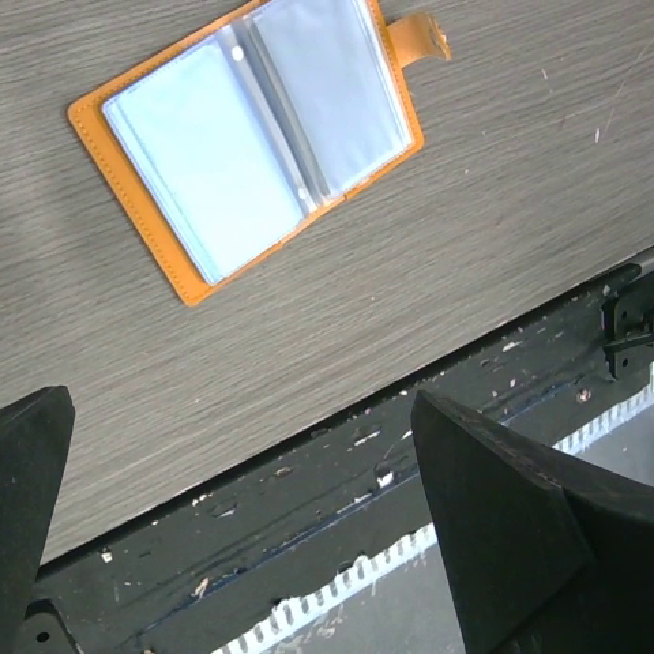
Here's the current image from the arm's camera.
measured fingertip distance to the orange cover located at (413, 37) - 23.5 centimeters
the card holder located at (248, 128) lateral offset - 0.3 centimeters to the right
tool tip to the card holder located at (248, 128) along axis - 16.3 centimeters
